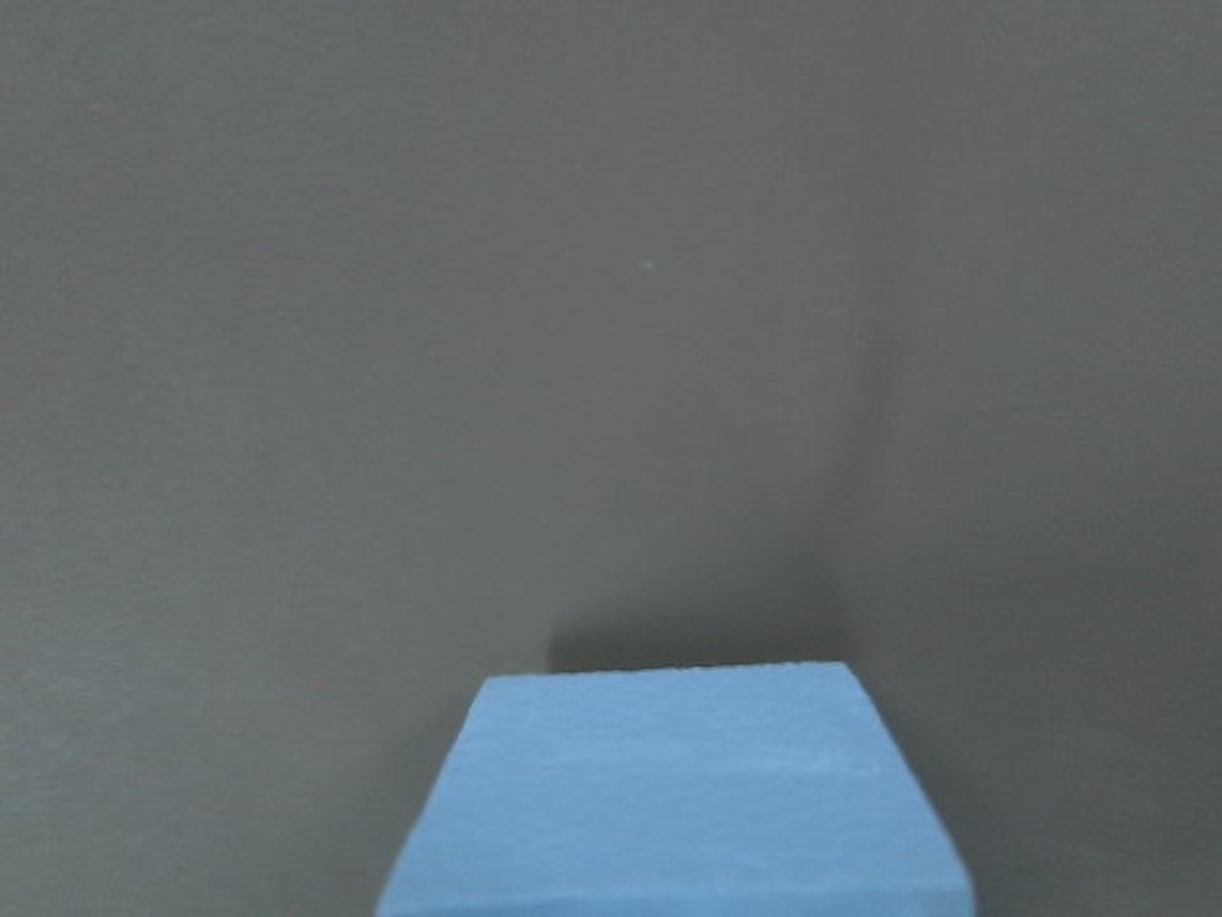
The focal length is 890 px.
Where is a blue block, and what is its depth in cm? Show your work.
Pixel: (749, 791)
Opposite edges: (434, 789), (919, 789)
Span in pixels = 919 − 434 = 485 px
Real span ≈ 5.8 cm
Distance = focal length × real span ÷ span in pixels = 890 × 5.8 ÷ 485 = 10.6 cm
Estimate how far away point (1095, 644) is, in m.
0.148
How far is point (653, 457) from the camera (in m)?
0.150
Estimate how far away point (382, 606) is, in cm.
15.7
